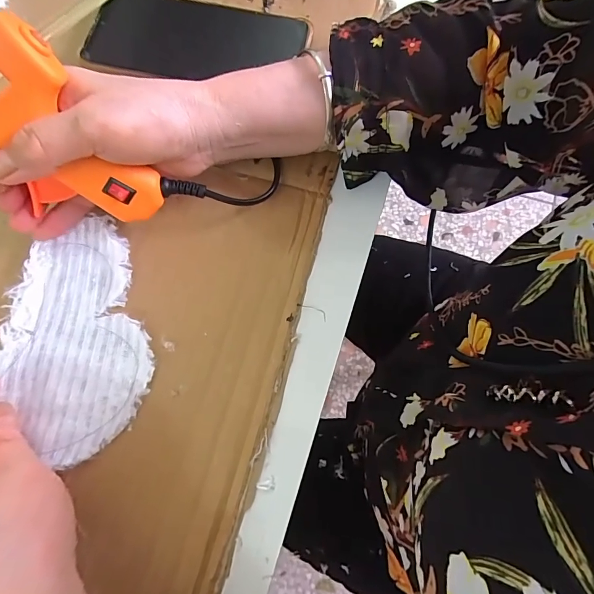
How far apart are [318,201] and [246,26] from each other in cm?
16.2

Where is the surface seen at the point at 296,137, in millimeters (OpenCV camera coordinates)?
(0, -101, 230)

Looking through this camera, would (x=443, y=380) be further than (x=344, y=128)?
Yes

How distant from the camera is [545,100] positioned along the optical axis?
19.7 cm

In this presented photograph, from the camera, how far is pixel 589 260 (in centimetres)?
17.4

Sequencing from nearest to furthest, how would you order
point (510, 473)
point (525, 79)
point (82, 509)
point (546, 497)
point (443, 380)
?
point (546, 497) → point (510, 473) → point (525, 79) → point (82, 509) → point (443, 380)

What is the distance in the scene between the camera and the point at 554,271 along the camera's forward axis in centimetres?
19.0

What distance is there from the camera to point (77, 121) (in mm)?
177

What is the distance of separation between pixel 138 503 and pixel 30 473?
63 millimetres

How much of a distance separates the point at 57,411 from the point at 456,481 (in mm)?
216

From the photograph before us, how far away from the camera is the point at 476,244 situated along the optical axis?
20.67 inches

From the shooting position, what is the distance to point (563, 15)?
187mm

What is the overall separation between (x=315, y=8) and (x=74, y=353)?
31.1 cm

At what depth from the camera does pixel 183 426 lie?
9.04 inches

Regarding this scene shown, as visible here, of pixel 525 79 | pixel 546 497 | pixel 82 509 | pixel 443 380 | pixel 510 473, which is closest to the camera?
pixel 546 497

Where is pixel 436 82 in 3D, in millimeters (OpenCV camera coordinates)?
(84, -129, 214)

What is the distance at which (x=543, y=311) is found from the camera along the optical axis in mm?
198

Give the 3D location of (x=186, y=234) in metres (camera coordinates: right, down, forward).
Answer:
(-0.073, -0.043, 0.254)

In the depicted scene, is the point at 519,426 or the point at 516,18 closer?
the point at 519,426

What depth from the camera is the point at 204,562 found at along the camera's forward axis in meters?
0.217

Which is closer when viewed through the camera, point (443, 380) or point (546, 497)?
point (546, 497)

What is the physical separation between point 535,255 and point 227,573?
23.6 centimetres

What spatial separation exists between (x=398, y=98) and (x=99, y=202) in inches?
7.29
